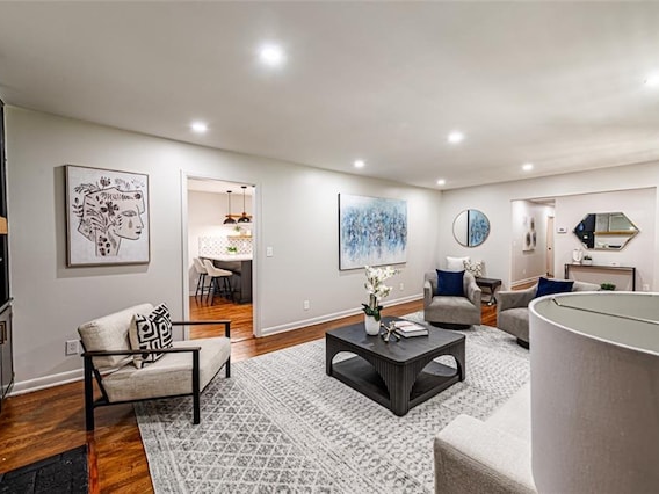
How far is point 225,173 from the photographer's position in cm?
405

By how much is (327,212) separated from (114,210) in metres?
2.81

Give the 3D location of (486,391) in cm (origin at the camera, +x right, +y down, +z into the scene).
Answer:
(137, 125, 275)

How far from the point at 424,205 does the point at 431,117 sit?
406 cm

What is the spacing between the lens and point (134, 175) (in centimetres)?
338

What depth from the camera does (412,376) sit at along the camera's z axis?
246 cm

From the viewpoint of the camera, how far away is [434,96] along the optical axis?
2.52 meters

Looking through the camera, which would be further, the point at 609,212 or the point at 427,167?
the point at 609,212

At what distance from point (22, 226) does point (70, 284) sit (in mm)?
616

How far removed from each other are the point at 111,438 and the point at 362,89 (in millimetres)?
3032

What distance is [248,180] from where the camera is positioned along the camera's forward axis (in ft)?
13.9

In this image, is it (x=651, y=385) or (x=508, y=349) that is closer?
(x=651, y=385)

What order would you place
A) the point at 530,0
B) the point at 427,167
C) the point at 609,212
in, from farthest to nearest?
the point at 609,212, the point at 427,167, the point at 530,0

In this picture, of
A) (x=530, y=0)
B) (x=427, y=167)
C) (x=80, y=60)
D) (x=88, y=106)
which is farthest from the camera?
(x=427, y=167)

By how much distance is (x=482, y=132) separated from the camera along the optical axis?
10.9 feet

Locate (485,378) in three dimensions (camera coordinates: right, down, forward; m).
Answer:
(1.47, 1.24, 2.97)

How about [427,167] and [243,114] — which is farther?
[427,167]

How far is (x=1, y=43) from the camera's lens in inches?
76.6

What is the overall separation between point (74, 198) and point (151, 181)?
2.23 ft

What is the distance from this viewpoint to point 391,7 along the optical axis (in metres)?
1.58

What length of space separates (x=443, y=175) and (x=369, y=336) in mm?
3735

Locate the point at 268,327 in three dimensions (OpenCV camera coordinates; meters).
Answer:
(-0.82, 1.10, 4.44)

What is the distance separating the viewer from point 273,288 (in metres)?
4.50
